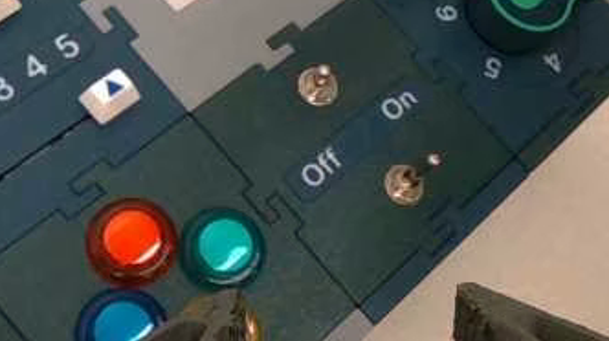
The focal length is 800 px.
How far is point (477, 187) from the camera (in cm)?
33.2
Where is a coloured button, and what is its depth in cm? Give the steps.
Location: (131, 241)
Opposite edges: (87, 242), (177, 242)
Apparent size = 177 - 87 = 90 px
Real size ~ 3.1 cm
Depth = focal length * real size / apparent size = 800 * 3.1 / 90 = 27.6 cm
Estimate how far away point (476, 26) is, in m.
0.351
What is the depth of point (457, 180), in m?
0.330
